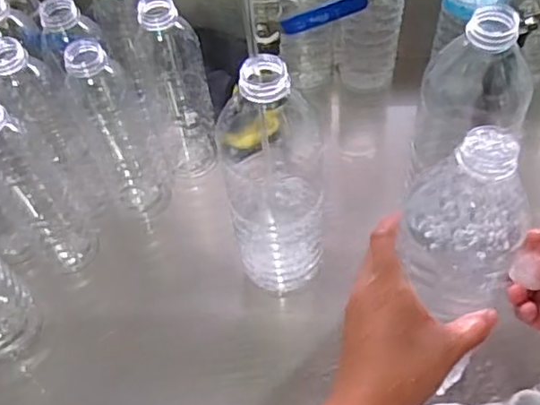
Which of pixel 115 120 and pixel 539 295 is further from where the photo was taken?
pixel 115 120

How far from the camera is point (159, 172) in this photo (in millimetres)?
649

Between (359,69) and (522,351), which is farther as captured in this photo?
(359,69)

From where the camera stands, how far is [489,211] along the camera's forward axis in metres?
0.356

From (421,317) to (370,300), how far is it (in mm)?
34

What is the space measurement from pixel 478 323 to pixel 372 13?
0.361m

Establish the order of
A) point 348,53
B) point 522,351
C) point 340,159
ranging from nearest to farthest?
point 522,351 < point 348,53 < point 340,159

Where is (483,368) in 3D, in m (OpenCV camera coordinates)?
(0.182, 0.142, 0.525)

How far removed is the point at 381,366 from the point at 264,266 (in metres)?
0.193

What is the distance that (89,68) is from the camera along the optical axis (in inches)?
19.24

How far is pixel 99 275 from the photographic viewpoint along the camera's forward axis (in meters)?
0.653

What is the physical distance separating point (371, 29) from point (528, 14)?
15.3 centimetres

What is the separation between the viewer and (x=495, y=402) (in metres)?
0.508

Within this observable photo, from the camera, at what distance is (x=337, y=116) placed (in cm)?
78.8

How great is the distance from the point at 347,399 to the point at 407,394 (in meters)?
0.036

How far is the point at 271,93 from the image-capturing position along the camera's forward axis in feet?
1.270

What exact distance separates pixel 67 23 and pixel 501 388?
0.482 meters

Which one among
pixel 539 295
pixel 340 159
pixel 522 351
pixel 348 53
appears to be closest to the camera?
pixel 539 295

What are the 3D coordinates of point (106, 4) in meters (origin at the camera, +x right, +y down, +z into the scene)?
(-0.150, -0.180, 0.558)

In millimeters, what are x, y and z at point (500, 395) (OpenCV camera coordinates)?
(194, 163, 518)

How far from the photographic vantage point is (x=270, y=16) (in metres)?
0.600

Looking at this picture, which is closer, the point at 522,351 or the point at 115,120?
the point at 522,351

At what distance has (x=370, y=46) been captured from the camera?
0.663 m
